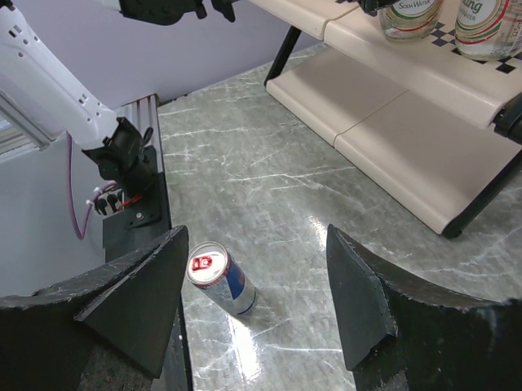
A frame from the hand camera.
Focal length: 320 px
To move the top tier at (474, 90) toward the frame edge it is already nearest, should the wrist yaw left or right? left
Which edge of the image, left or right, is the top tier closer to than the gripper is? right
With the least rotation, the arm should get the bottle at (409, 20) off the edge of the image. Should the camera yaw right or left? left
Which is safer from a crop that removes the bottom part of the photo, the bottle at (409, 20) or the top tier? the bottle
